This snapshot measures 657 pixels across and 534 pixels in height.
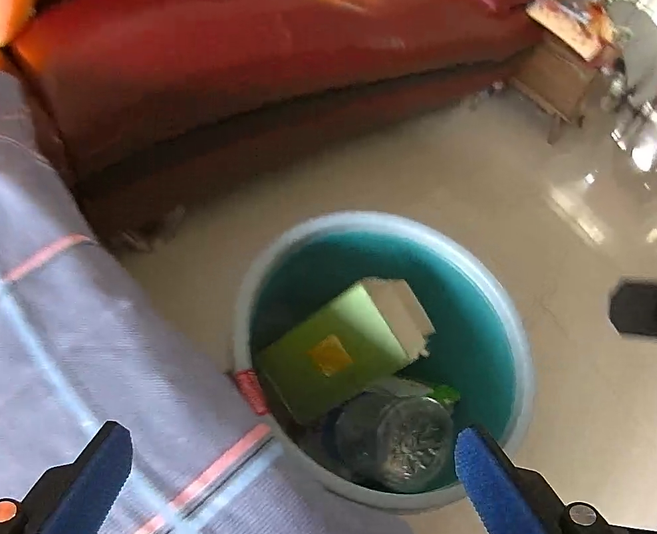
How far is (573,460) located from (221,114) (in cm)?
96.9

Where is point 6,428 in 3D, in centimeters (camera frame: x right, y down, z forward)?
(-13.9, 6.6, 12.6)

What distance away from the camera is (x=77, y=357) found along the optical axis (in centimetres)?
15.6

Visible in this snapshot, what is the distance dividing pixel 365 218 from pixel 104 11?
0.648 metres

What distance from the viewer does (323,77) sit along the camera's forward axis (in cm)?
68.7

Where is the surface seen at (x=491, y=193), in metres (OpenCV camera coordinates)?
(0.503, -0.236, 1.180)

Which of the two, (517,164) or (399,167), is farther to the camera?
(517,164)

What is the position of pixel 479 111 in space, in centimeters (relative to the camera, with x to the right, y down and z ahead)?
(62.5, -65.1, 152.6)

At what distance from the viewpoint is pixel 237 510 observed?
136 mm

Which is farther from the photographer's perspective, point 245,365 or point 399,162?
point 399,162

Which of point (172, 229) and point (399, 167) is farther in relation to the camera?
point (399, 167)

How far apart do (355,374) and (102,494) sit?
0.201m

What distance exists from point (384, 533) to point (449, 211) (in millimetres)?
988

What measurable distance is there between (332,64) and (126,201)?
0.430m

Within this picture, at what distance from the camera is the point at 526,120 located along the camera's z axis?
1.643 metres

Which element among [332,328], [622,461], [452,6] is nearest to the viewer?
[332,328]

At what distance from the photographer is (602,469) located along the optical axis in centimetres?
71.1

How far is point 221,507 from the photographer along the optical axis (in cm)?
13.6

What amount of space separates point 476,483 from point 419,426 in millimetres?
164

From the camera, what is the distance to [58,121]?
1.319ft

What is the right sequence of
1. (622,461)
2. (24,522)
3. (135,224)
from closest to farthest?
1. (24,522)
2. (135,224)
3. (622,461)

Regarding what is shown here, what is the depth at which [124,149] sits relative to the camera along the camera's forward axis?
48.9 centimetres

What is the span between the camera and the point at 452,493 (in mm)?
216
